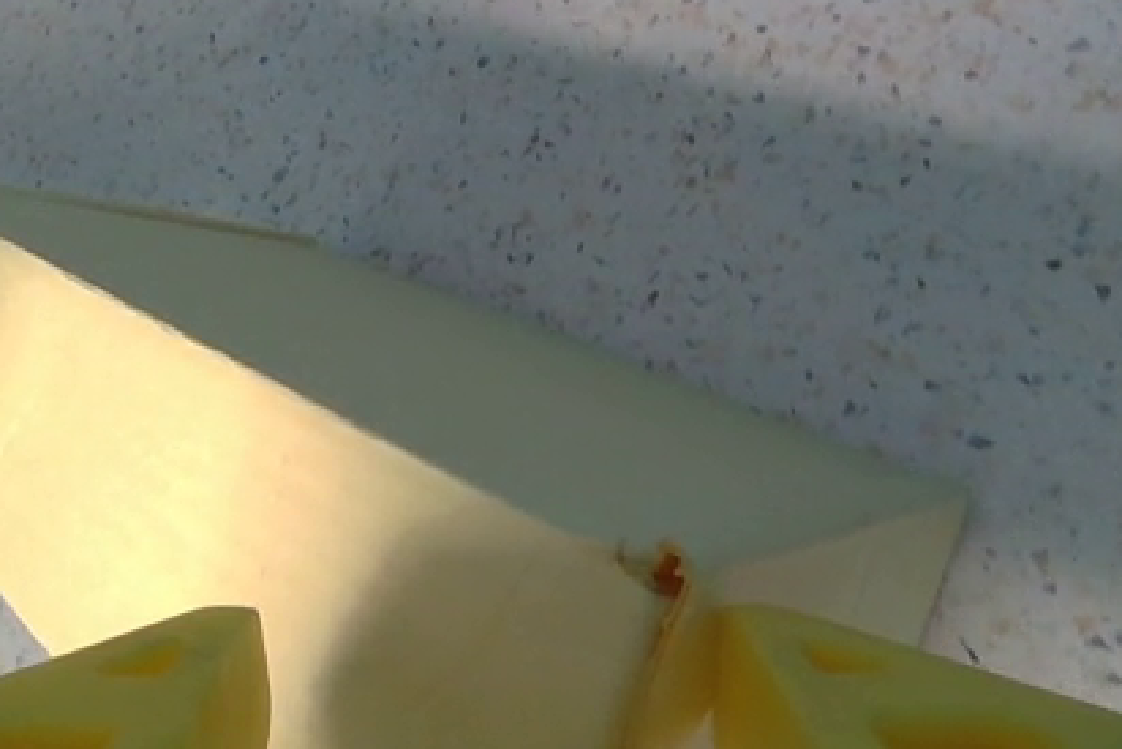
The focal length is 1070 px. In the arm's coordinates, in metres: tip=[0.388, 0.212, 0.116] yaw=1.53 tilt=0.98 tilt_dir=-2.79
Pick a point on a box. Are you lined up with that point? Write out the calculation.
Box: pixel (273, 527)
Spot straight below the gripper: (482, 660)
Gap right in the picture: about -0.024 m
Gap up in the picture: about 0.013 m
Picture right, in the arm's axes = (cos(yaw), sin(yaw)) = (cos(1.53), sin(1.53)) = (0.041, 0.999)
Picture up, in the arm's axes = (-sin(yaw), cos(yaw)) = (-0.999, 0.041)
Move = gap right * picture right + gap up * picture up = -0.024 * (0.041, 0.999) + 0.013 * (-0.999, 0.041) = (-0.014, -0.023) m
New position = tip + move = (0.388, 0.212) + (-0.014, -0.023) = (0.374, 0.189) m
Length of the move = sqrt((-0.014)^2 + (-0.023)^2) = 0.027 m
Lined up (within 0.02 m)? 0.027 >= 0.02, so no
